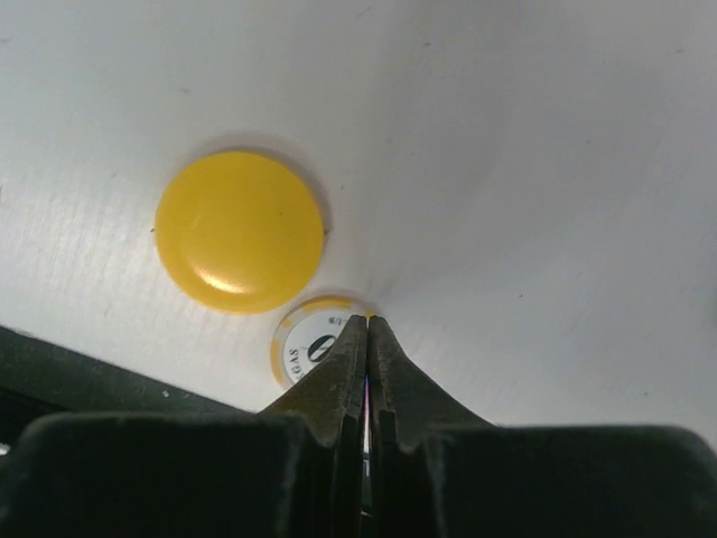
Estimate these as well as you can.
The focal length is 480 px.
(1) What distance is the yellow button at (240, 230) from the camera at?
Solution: I'd say 14.6 centimeters.
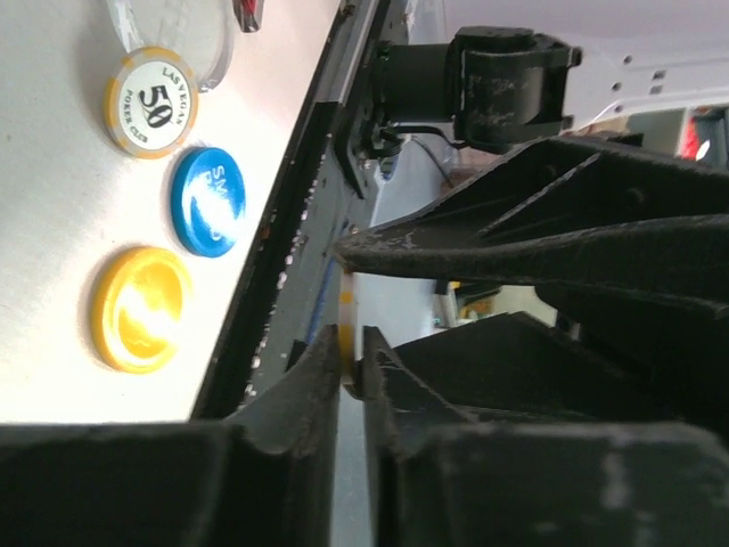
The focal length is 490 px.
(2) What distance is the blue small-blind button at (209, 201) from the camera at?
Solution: I'd say 21.7 centimeters.
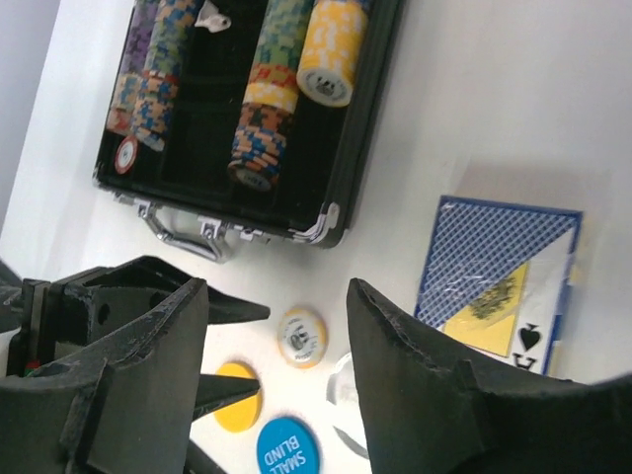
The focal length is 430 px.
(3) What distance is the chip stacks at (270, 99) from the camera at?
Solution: I'd say 28.1 centimeters.
